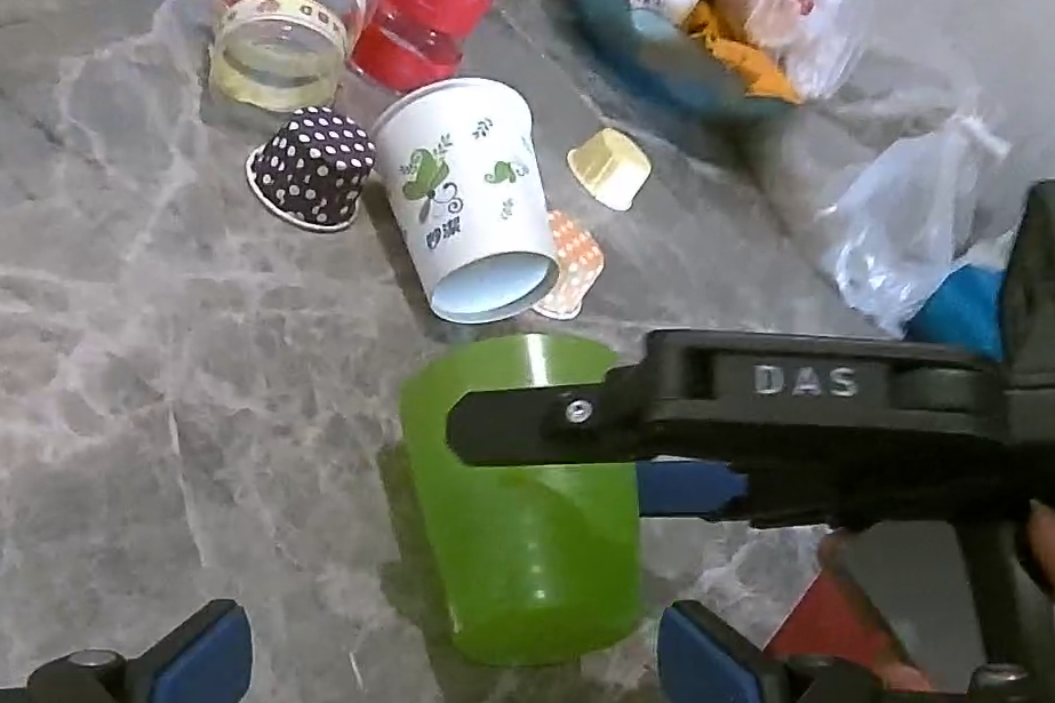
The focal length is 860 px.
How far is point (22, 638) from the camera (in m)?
0.181
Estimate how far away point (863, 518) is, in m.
0.204
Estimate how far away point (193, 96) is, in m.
0.327
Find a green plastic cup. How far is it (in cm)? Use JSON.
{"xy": [532, 546], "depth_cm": 22.5}
